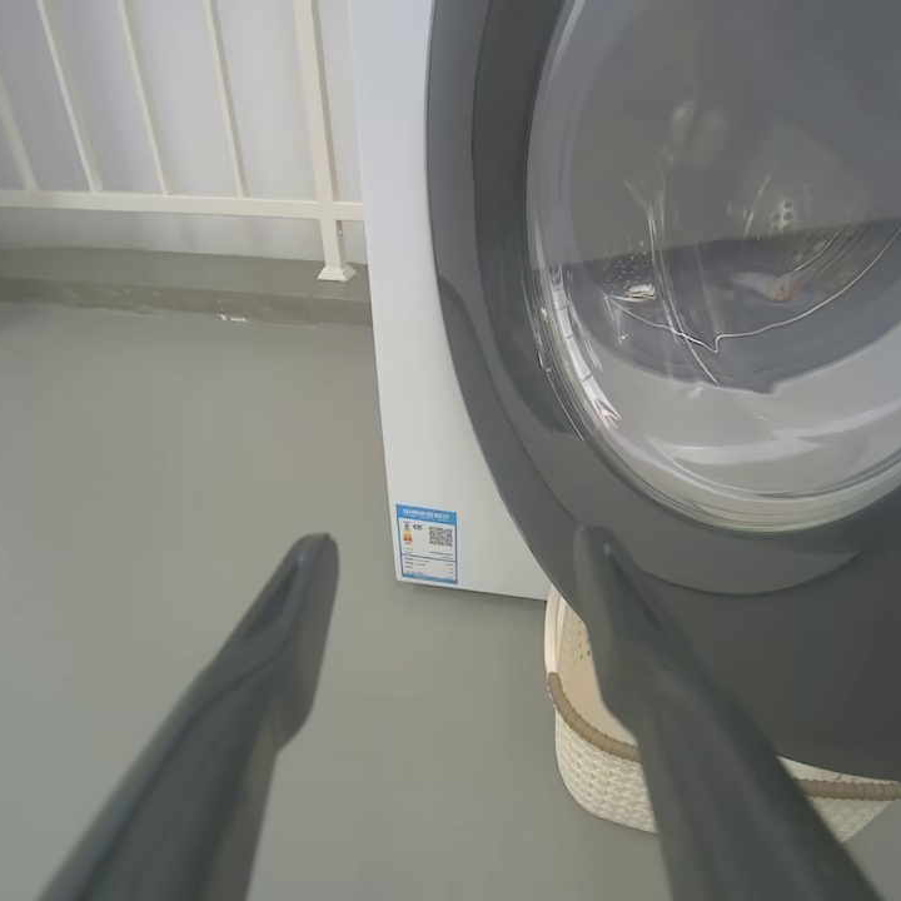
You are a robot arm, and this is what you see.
[request] How wide does the hand have to open to take the blue label? Report lengths in centimetres. Number only.
[reply] 6.7
[request] How far is the blue label away from the white railing? Report lengths in centimetres. Number only.
[reply] 108.7
[request] For this image, determine the depth of the white railing. Report lengths in centimetres. Number only.
[reply] 127.4
